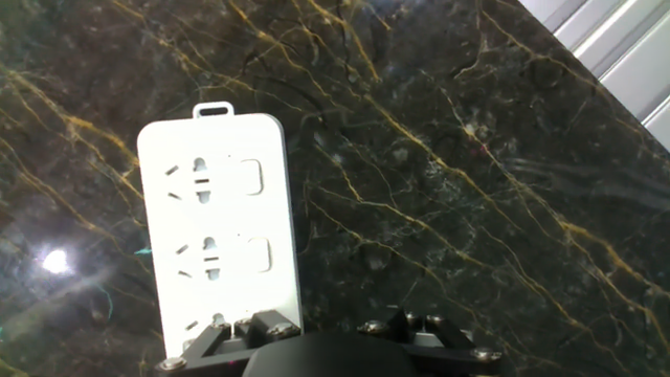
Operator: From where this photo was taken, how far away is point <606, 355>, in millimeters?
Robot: About 302 millimeters
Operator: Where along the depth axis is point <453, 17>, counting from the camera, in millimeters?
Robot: About 272 millimeters
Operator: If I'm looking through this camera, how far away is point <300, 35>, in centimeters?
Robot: About 26.8 centimeters
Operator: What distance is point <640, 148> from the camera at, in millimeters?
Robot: About 287 millimeters
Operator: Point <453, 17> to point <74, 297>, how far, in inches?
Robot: About 10.8 inches
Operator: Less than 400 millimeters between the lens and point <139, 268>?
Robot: Yep
